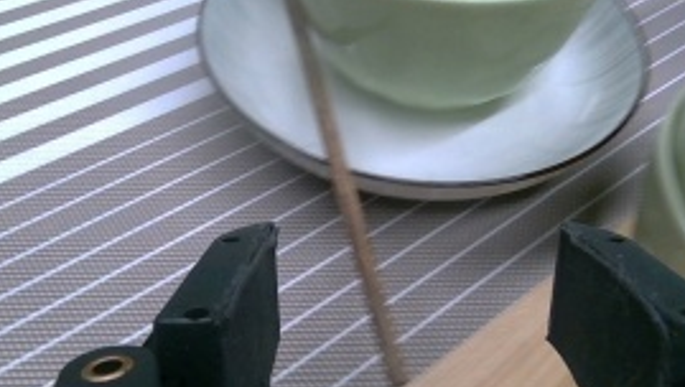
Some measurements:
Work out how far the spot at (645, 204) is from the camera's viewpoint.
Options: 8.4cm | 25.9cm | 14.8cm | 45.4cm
14.8cm
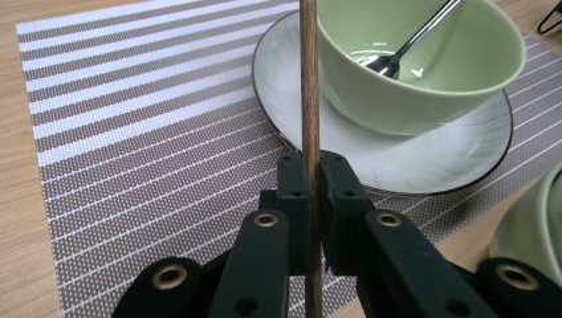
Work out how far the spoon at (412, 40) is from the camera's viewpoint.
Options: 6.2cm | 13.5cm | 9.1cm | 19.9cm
19.9cm
